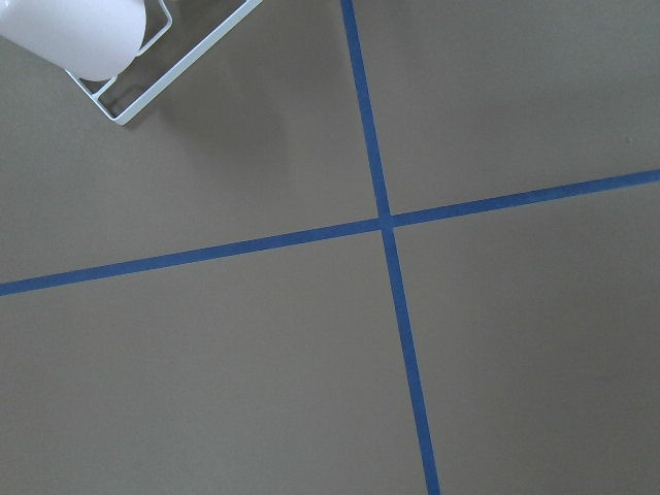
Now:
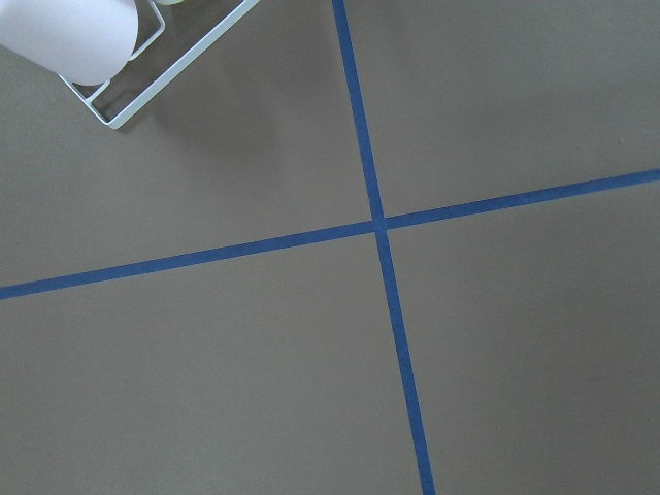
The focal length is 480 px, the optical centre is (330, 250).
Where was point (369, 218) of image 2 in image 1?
[376, 215]
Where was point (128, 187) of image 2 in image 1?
[134, 183]
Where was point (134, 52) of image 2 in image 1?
[142, 47]
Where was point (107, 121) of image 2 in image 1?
[114, 116]
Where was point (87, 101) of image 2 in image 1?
[93, 97]
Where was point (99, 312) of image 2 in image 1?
[105, 308]
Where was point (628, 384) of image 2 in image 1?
[634, 384]
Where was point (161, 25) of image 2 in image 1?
[168, 20]
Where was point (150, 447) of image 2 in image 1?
[154, 443]
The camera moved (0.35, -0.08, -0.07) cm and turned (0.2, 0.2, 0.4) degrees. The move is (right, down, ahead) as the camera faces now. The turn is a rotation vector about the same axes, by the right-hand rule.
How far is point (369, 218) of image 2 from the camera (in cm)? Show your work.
Match in image 1: (376, 215)
Lens distortion: small
With the camera's turn undone = (376, 215) rotated by (-0.2, -0.2, -0.4) degrees = (374, 216)
Parallax in x = 374 - 369 = 5 px, too small to triangulate
Depth by eye ≈ 39.1 cm
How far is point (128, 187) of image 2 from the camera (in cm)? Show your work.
Match in image 1: (134, 183)
Lens distortion: small
With the camera's turn undone = (134, 183) rotated by (-0.2, -0.2, -0.4) degrees = (132, 186)
Parallax in x = 132 - 128 = 4 px, too small to triangulate
Depth by eye ≈ 39.8 cm
